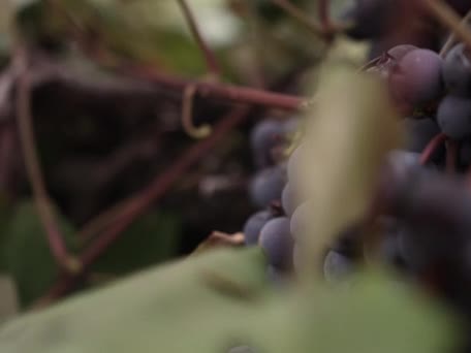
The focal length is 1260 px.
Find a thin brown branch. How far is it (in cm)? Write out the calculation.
Pixel: (37, 171)
Edge pixels: (17, 52), (64, 270)
Span in the image = sqrt((64 - 17)**2 + (270 - 52)**2) = 223 px
True span ~ 8.0 cm
Depth = focal length * true span / span in the image = 1260 * 8.0 / 223 = 45.2 cm
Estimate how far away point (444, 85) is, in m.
0.282
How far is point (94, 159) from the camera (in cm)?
55.1
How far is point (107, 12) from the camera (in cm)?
54.2
